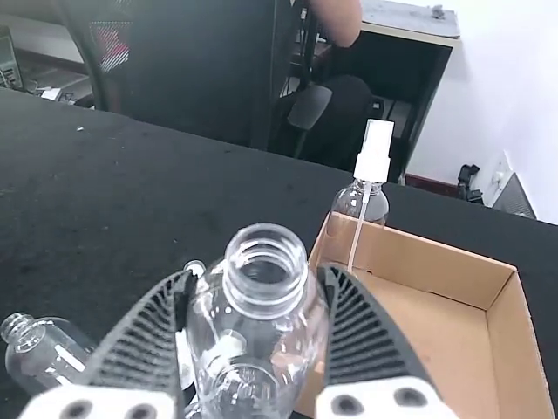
If you measured from the camera, would the spot at pixel (102, 401) or the spot at pixel (505, 29) be closer? Reply in plain English. -> Out of the spot at pixel (102, 401) and the spot at pixel (505, 29), closest to the camera is the spot at pixel (102, 401).
If you measured from the camera, would the spot at pixel (259, 188) or the spot at pixel (42, 311) be closer? Reply in plain English. -> Out of the spot at pixel (259, 188) and the spot at pixel (42, 311), closest to the camera is the spot at pixel (42, 311).
If you measured from the camera, would the spot at pixel (411, 291) or the spot at pixel (211, 319) be closer? Reply in plain English. -> Out of the spot at pixel (411, 291) and the spot at pixel (211, 319), closest to the camera is the spot at pixel (211, 319).
Can you tell how far the spot at pixel (213, 344) is from the camera? Reply in plain English. -> The distance between the lens and the spot at pixel (213, 344) is 11.2cm.
